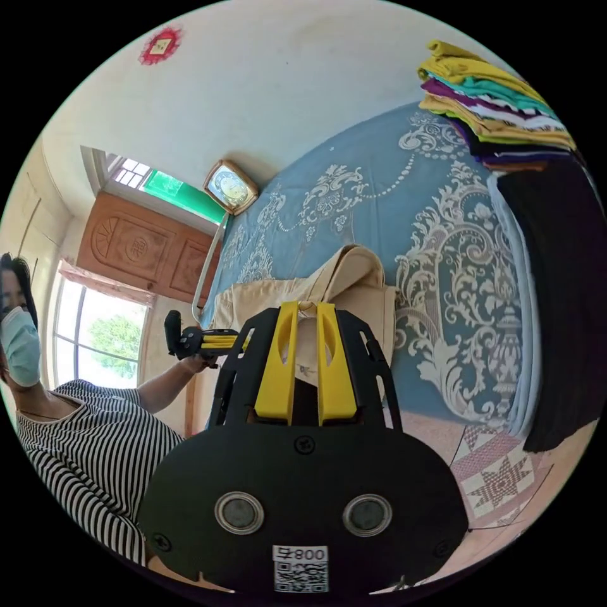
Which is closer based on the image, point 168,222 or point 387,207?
point 387,207

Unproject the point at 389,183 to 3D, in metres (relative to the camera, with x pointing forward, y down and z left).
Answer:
(0.474, -0.435, -0.289)

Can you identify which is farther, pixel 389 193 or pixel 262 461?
pixel 389 193

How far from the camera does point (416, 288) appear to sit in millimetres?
364

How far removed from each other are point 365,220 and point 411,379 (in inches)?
19.06

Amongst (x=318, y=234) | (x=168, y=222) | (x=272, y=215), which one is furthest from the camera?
(x=168, y=222)

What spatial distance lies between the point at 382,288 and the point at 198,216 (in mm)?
3385

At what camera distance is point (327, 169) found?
0.747 meters

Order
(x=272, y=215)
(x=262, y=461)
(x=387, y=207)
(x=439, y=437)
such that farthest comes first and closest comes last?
(x=272, y=215), (x=387, y=207), (x=439, y=437), (x=262, y=461)

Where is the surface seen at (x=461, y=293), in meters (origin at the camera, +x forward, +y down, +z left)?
(0.287, -0.037, -0.328)

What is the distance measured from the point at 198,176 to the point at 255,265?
4.252 feet

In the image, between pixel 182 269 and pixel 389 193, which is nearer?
pixel 389 193

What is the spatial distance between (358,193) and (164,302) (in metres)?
4.342

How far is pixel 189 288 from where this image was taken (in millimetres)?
2840

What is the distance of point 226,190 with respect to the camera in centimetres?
134.8

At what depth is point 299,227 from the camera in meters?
0.777

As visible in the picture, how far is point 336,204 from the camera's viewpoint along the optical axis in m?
0.639

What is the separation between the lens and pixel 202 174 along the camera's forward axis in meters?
1.227

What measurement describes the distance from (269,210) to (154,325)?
12.797 ft

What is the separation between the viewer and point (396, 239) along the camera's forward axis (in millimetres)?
428

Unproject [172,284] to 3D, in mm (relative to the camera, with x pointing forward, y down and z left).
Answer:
(2584, -458, 2310)

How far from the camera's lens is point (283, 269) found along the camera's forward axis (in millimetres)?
781

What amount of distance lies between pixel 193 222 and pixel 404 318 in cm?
340.3
